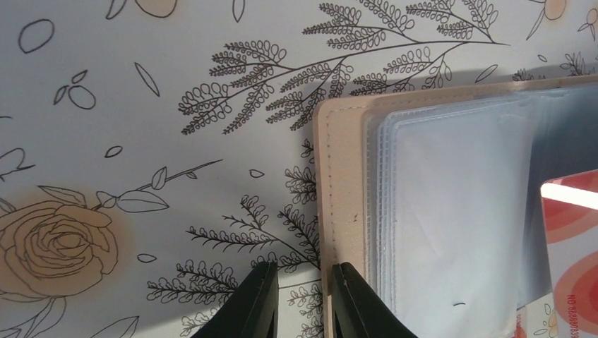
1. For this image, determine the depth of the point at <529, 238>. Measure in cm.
12.5
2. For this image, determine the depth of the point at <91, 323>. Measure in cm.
8.2
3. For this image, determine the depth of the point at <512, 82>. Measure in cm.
11.0
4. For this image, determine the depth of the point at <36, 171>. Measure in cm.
6.9
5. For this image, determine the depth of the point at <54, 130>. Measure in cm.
6.8
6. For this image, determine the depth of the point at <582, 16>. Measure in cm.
11.5
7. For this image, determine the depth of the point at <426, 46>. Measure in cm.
9.5
